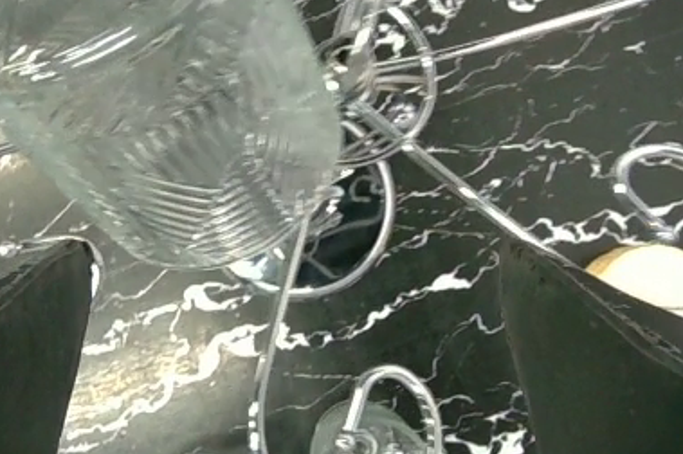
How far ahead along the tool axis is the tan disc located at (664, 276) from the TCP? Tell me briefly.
Approximately 178 mm.

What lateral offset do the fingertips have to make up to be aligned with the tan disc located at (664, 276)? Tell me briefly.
From here, 256 mm right.

